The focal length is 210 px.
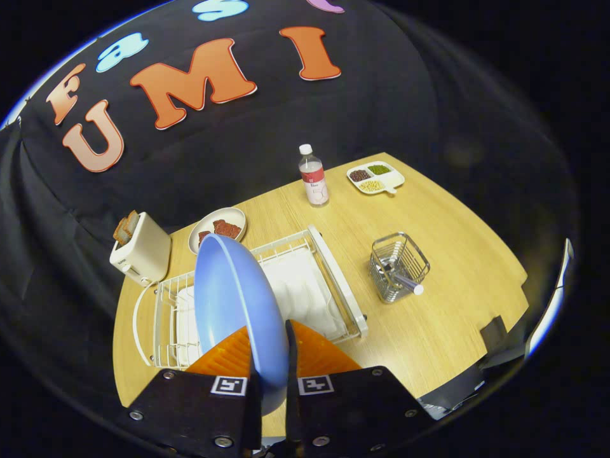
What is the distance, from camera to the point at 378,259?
1.067 feet

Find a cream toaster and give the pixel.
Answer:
(142, 254)

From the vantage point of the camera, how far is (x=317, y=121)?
2.068 feet

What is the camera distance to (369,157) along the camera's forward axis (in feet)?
2.39

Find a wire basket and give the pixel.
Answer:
(399, 264)

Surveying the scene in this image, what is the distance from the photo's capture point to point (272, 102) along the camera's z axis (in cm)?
54.3

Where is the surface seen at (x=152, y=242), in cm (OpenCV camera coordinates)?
(-42.7, 4.1, 47.1)

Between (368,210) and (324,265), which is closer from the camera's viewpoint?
(324,265)

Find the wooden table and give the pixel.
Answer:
(456, 317)

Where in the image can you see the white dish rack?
(341,287)

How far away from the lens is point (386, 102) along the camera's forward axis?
2.024ft

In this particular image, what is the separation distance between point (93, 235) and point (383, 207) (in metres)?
1.08

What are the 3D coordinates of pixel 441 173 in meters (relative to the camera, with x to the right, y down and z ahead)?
(0.756, -0.341, 0.912)

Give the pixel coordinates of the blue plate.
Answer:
(234,298)

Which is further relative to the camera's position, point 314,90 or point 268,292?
point 314,90

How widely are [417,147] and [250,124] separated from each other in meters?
0.72

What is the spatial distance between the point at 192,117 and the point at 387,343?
0.82 meters

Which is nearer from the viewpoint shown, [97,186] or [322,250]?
[322,250]

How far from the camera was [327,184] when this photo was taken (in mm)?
651

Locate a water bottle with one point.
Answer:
[314,177]

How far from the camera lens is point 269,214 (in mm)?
600

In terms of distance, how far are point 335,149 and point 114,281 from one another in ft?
3.62

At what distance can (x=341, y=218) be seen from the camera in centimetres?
52.3
